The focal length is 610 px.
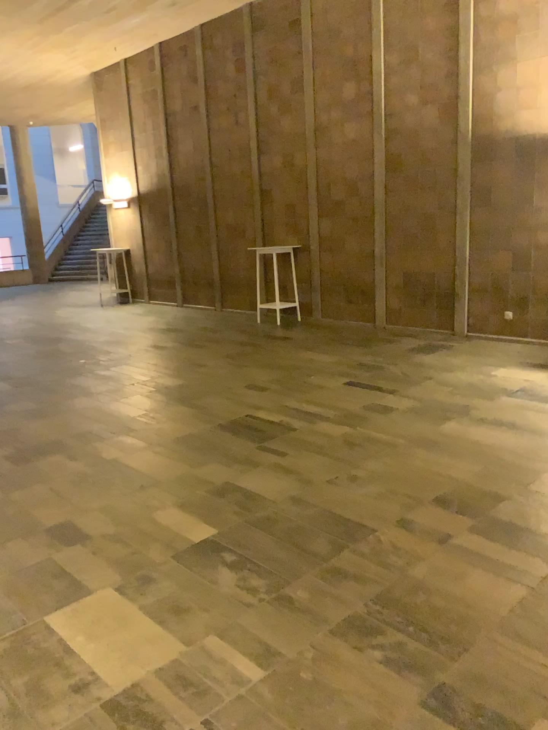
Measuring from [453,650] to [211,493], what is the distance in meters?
1.72

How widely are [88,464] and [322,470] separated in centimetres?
156

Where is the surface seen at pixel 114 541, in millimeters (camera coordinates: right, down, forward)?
(-792, 924, 3029)

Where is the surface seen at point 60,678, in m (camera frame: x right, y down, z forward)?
(-0.75, 1.13, 2.12)

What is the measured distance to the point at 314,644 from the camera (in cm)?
223

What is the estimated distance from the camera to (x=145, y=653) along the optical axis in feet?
7.29

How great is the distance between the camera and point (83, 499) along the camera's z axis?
3.53m

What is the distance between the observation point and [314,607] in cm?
244

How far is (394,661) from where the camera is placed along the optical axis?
2.12m

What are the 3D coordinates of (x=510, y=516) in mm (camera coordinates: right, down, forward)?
(1219, 816, 3104)

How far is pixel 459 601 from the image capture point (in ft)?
7.97

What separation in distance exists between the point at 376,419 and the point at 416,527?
169 centimetres

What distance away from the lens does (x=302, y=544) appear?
2924mm

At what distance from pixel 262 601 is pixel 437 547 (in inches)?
34.8

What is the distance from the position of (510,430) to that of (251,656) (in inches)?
111

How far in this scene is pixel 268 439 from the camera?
4387mm

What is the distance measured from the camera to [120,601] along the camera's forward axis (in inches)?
100
